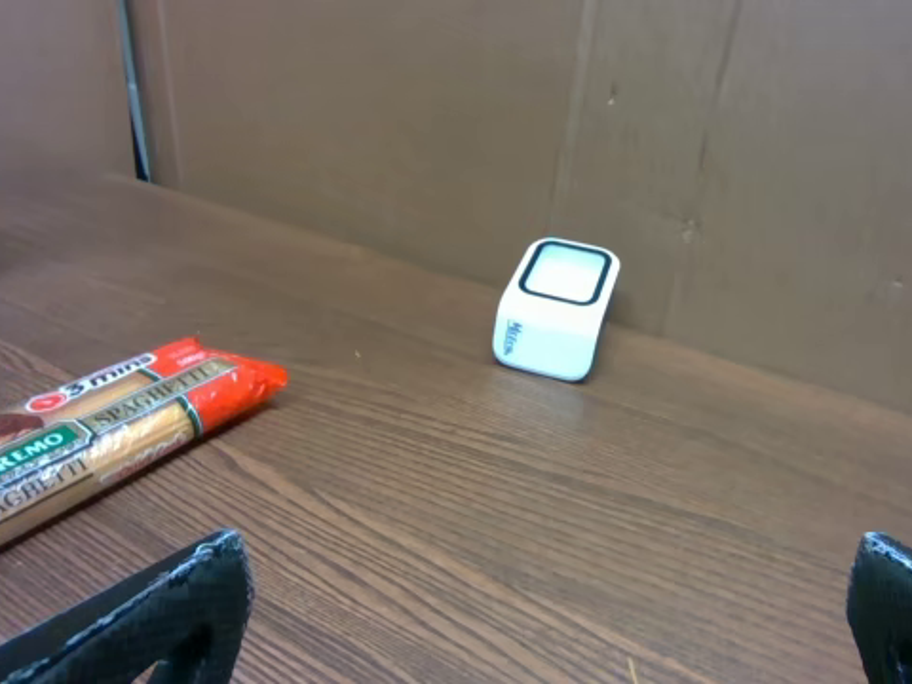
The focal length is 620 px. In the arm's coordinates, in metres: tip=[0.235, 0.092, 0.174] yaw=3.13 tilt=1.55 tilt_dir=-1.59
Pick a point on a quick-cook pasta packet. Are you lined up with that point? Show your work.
Quick-cook pasta packet: at (35, 456)
Spot straight below the gripper: below the image
Offset right in the image ≈ -0.247 m
Offset up in the image ≈ 0.186 m
Image right, in the arm's axes = (cos(yaw), sin(yaw)) = (cos(3.13), sin(3.13)) = (-1.000, 0.012)
Image up, in the arm's axes = (-sin(yaw), cos(yaw)) = (-0.012, -1.000)
Move = offset right · image right + offset up · image up = -0.247 · (-1.000, 0.012) + 0.186 · (-0.012, -1.000) = (0.245, -0.189) m
New position = tip + move = (0.235, 0.092) + (0.245, -0.189) = (0.480, -0.097) m
Length of the move = √(0.245² + (-0.189)²) = 0.309 m
Lined up (within 0.02 m)? 0.309 ≥ 0.02, so no
